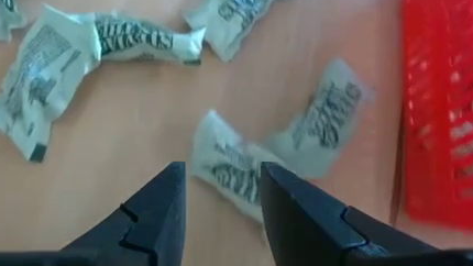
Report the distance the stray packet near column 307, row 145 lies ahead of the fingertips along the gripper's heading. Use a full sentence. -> Along the gripper's pointing direction, the stray packet near column 307, row 145 lies ahead of the fingertips by 0.030 meters.
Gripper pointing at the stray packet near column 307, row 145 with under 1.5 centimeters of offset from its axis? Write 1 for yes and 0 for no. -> 0
